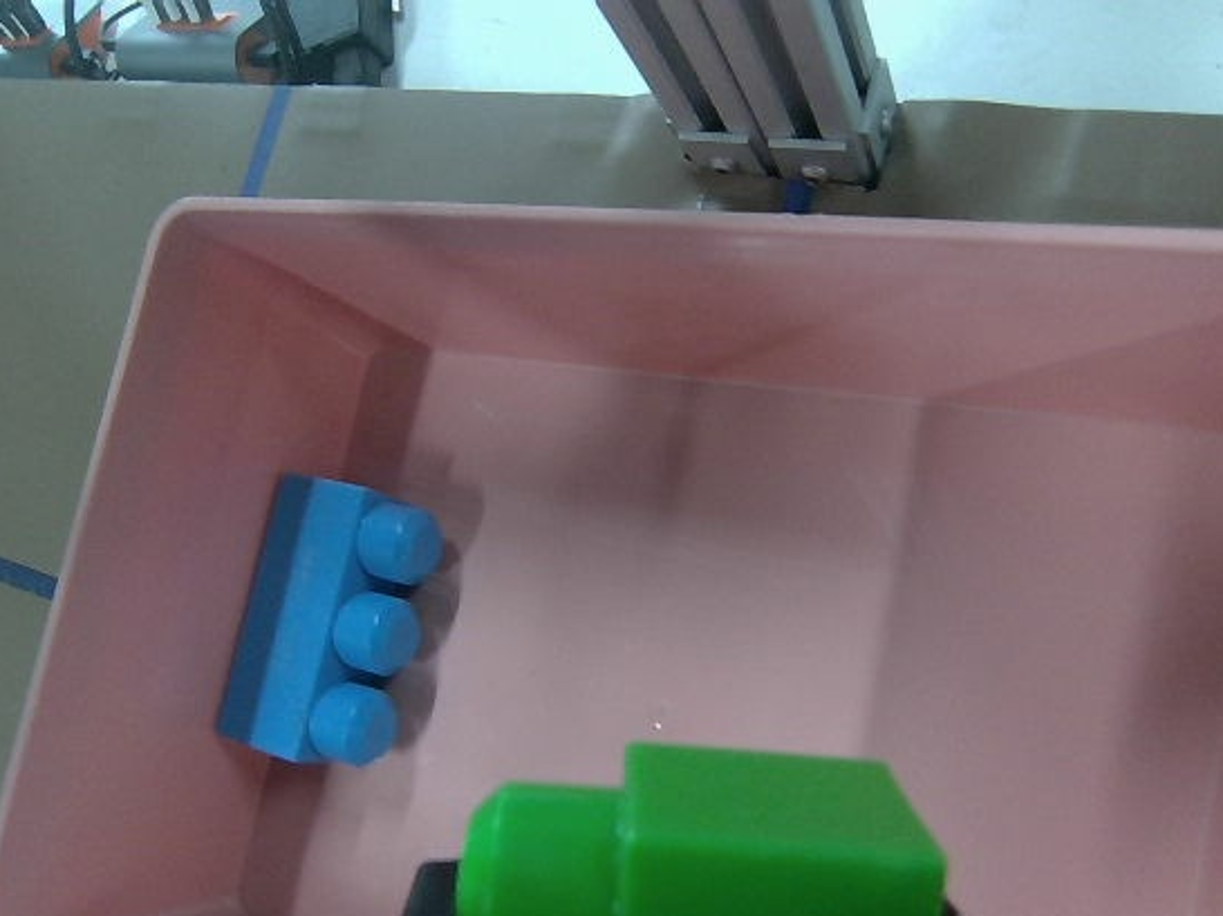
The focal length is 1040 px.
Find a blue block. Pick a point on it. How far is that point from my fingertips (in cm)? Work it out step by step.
Where the fingertips would meet: at (670, 912), depth ≈ 16.0 cm
Blue block: at (328, 628), depth ≈ 35.3 cm
Ahead = object depth − fingertip depth = 35.3 − 16.0 = 19.3 cm
Right of the fingertips ≈ -10.2 cm
Down from the fingertips ≈ -2.7 cm
Straight-line distance = √(ahead² + right² + down²) = √(19.3² + (-10.2)² + (-2.7)²) = 22.0 cm
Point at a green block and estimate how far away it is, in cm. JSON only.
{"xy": [735, 908], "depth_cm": 12.5}
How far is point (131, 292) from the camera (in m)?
0.476
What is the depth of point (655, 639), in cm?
33.7
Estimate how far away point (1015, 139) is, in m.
0.321
